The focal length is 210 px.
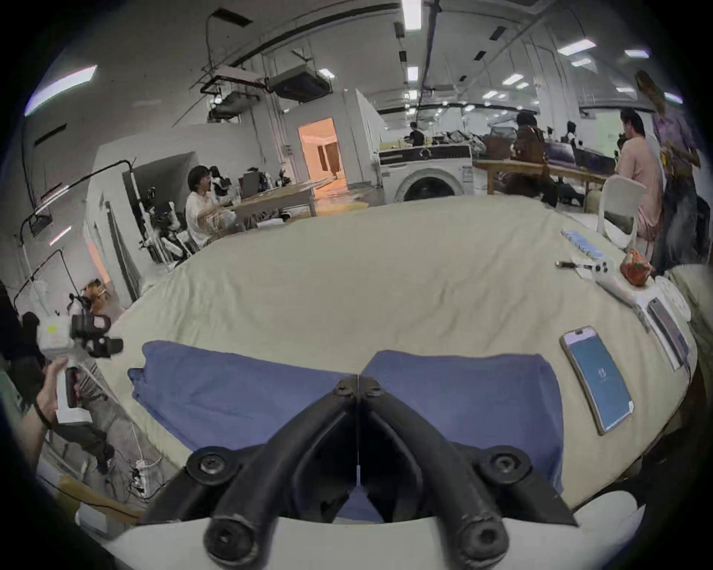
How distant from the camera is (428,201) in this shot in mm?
924

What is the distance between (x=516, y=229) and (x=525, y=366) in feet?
1.56

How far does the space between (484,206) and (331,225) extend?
2.073ft

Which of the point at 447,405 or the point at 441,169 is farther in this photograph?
the point at 441,169

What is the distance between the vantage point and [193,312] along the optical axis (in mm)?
448

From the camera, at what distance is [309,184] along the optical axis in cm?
123.2

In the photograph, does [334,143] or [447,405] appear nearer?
[447,405]

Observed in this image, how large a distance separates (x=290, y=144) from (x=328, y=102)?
66.27 inches

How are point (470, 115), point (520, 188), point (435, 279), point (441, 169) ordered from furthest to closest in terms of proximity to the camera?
1. point (470, 115)
2. point (520, 188)
3. point (441, 169)
4. point (435, 279)

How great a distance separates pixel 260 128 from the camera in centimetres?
450.4

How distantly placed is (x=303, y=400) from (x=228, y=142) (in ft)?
20.63

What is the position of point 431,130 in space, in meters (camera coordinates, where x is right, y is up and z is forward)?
(2.660, 5.468, 5.865)

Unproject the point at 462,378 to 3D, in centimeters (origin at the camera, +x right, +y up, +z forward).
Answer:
(11.4, -10.0, 19.5)

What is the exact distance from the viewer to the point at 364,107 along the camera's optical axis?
4.80 m

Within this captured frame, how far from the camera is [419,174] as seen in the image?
3.744ft

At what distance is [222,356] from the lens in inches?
11.59

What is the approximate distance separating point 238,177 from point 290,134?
2.11m

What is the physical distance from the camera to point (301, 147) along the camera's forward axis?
5.27 meters

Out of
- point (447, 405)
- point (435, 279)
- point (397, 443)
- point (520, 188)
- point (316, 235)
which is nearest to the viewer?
point (397, 443)

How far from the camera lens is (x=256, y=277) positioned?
54.3 centimetres

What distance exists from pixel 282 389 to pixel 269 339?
0.11 metres

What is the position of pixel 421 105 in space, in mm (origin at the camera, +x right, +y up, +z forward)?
(2293, 6329, 5423)

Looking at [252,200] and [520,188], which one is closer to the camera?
[252,200]
